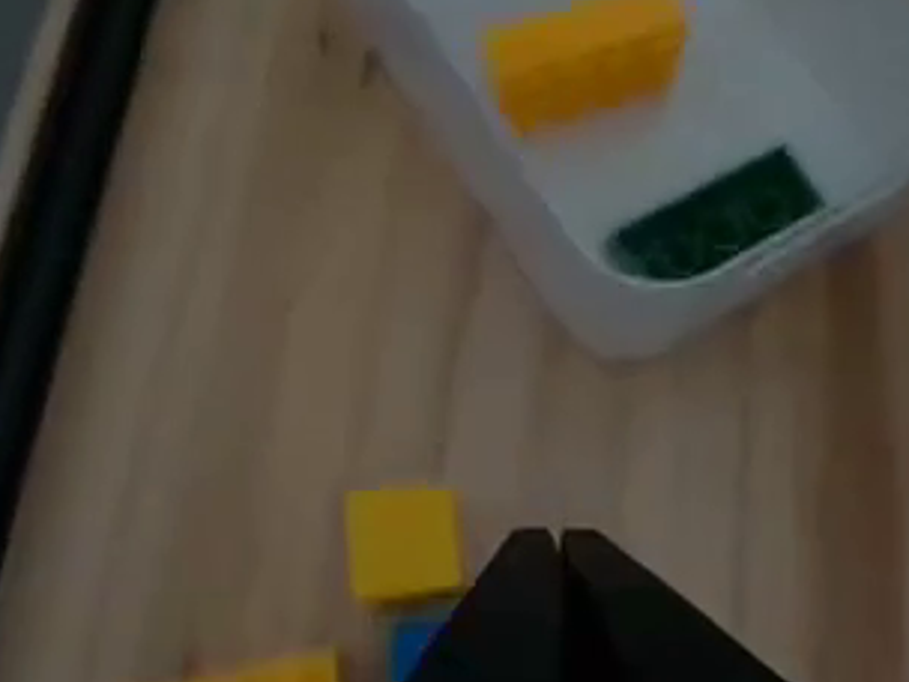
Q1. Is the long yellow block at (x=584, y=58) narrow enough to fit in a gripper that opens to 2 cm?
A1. no

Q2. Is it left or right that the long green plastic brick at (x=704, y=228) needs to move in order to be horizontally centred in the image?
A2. left

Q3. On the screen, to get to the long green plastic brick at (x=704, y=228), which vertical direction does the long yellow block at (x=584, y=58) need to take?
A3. down

